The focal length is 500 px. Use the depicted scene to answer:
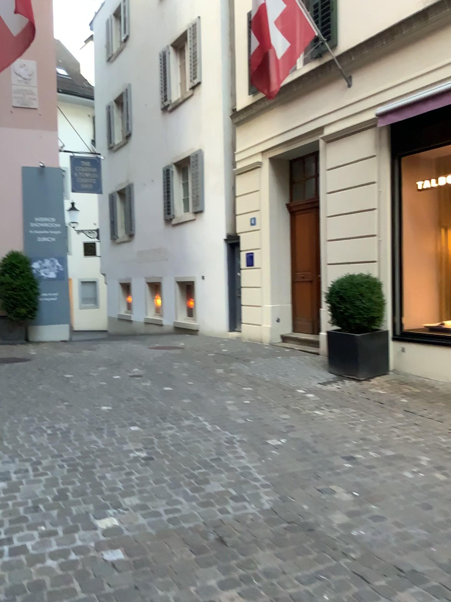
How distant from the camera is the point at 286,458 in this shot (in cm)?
372

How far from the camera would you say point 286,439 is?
4.16m

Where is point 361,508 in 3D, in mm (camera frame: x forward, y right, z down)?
(2955, 810, 1258)

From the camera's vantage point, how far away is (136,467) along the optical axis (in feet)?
11.1

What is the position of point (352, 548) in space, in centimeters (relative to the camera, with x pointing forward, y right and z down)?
(250, 64, 127)

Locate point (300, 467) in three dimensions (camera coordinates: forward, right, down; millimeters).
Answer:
(3547, 539, 1228)

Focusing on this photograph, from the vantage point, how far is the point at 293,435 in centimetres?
429

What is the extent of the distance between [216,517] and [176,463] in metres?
0.82

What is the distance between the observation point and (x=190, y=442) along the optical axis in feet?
13.1

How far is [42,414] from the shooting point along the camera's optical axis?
15.1 ft

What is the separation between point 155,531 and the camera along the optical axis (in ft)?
8.46

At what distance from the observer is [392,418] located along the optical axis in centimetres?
493

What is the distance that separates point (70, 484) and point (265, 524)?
122 cm

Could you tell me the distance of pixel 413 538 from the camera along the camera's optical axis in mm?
2629
